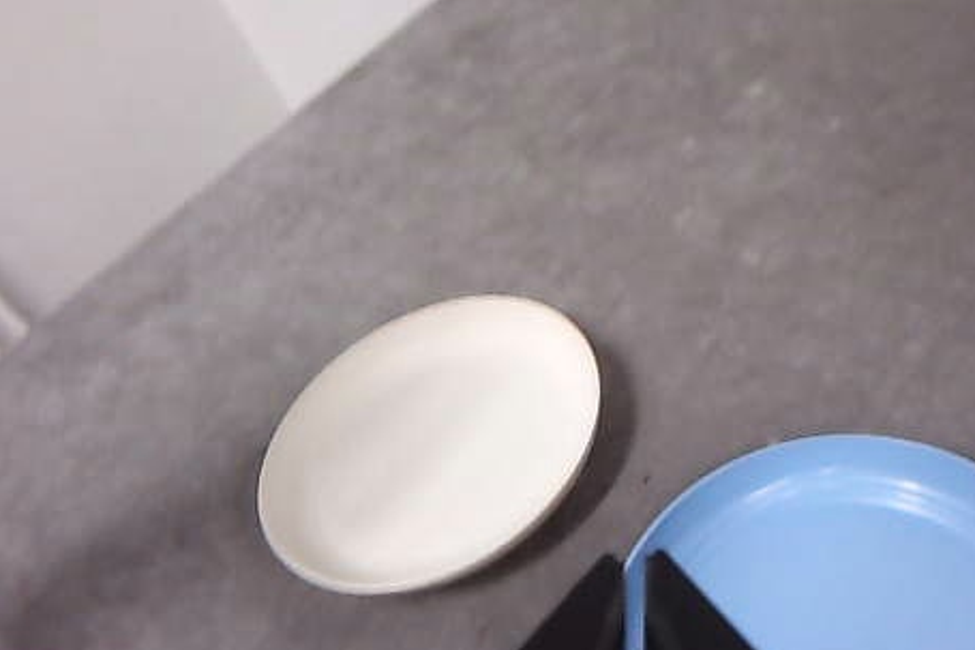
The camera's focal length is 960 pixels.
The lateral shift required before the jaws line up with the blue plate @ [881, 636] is 10.4 cm right.
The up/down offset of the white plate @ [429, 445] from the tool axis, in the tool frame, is 17.7 cm down.
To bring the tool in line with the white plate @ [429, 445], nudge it left.
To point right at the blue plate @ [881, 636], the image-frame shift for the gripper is down.
